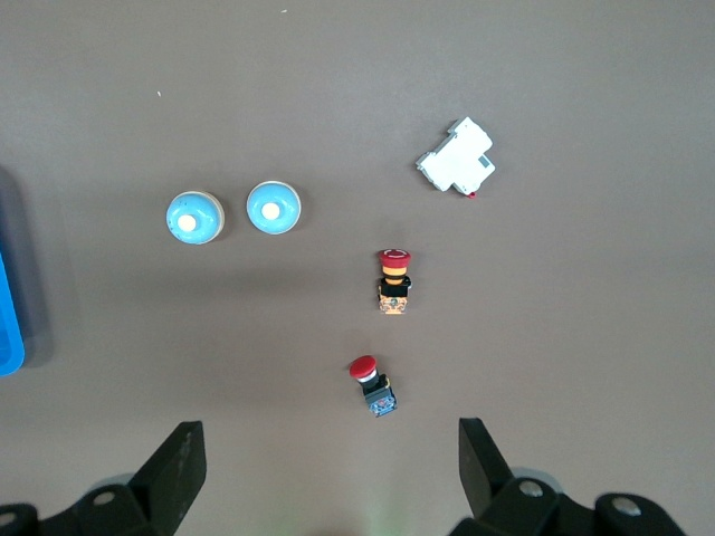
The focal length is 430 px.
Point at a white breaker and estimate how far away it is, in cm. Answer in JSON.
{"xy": [457, 156], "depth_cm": 48.7}
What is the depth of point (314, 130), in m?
0.505
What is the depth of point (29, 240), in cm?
52.3
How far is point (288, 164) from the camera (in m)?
0.514
